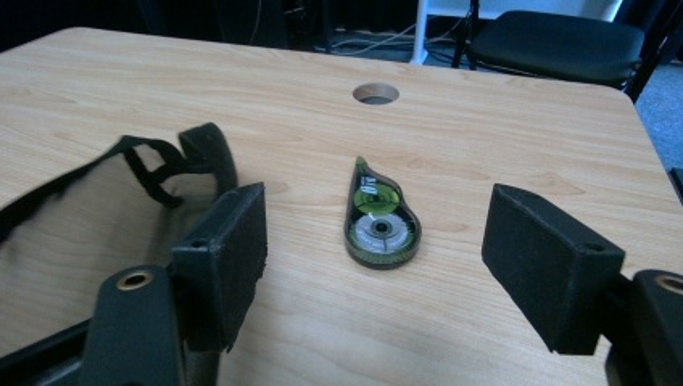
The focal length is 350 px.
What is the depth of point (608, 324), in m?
0.07
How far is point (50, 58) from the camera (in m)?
0.49
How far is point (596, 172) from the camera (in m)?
0.27
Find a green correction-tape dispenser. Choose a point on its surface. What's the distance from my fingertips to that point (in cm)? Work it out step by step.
Where the fingertips would meet: pixel (368, 213), depth ~ 11.2 cm
Green correction-tape dispenser: pixel (382, 229), depth ~ 22.2 cm
Forward = object depth - fingertip depth = 22.2 - 11.2 = 11.0 cm
Right of the fingertips ~ 1.8 cm
Down from the fingertips ~ 1.7 cm
Distance = sqrt(forward**2 + right**2 + down**2) = sqrt(11.0**2 + 1.8**2 + 1.7**2) = 11.3 cm
